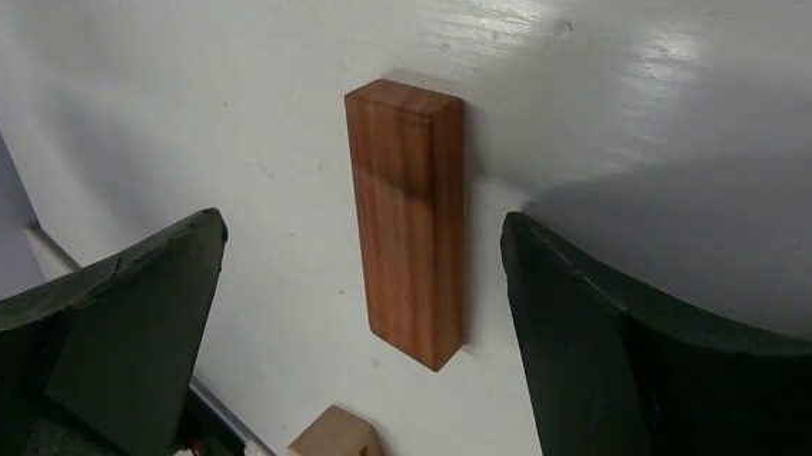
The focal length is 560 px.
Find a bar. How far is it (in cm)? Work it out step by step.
Location: (409, 220)
Endpoints: (359, 225), (463, 224)
Apparent size = √((463 − 359)² + (225 − 224)²) = 104 px
Actual size ≈ 3.1 cm
Distance from the camera = focal length × actual size ÷ apparent size = 560 × 3.1 ÷ 104 = 16.7 cm
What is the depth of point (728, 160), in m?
0.107
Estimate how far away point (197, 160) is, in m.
0.264
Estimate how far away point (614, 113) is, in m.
0.118
